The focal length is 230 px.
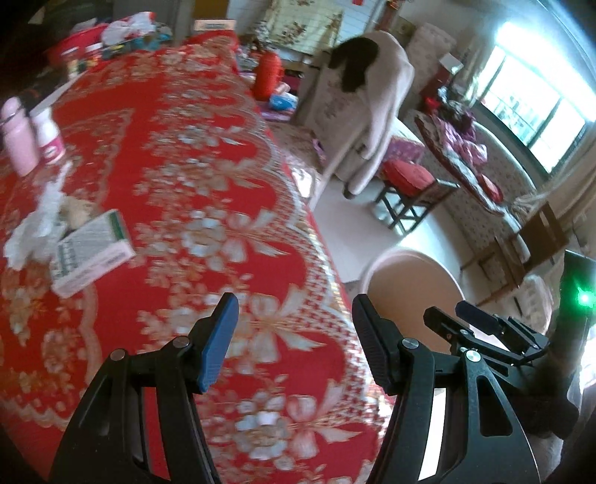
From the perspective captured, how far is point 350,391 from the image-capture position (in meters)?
0.183

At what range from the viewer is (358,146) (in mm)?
698

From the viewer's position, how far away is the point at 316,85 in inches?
33.53

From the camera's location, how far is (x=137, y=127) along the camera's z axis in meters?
0.310

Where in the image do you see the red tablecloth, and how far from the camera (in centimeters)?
(209, 156), 30.6 centimeters

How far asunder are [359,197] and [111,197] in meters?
1.539

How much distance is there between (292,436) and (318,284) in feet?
0.518

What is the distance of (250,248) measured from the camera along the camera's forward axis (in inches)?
9.54

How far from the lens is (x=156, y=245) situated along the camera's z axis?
21.2 centimetres

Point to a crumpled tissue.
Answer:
(35, 223)

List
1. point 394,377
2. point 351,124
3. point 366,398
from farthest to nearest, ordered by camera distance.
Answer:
point 351,124
point 366,398
point 394,377

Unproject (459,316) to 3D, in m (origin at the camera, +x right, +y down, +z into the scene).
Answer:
(0.175, 0.077, 0.189)

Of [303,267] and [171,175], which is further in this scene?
[171,175]

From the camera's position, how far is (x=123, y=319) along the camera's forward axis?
0.162m

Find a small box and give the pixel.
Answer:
(91,253)

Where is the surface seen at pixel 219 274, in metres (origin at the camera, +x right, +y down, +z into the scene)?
(-0.074, 0.030, 0.218)

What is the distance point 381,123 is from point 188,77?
0.584m

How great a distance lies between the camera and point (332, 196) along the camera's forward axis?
1485mm

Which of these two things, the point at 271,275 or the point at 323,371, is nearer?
the point at 323,371

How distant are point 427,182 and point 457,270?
0.786 meters
